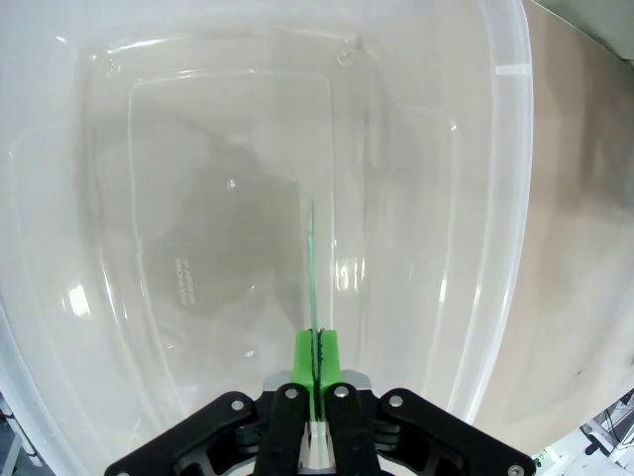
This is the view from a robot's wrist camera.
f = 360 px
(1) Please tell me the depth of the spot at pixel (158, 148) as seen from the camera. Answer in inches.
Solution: It's 6.9 inches away.
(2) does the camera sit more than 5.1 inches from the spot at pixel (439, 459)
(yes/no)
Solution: No
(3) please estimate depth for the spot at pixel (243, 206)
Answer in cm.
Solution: Looks like 19.8 centimetres.
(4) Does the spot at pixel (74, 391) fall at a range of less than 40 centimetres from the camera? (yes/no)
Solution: Yes
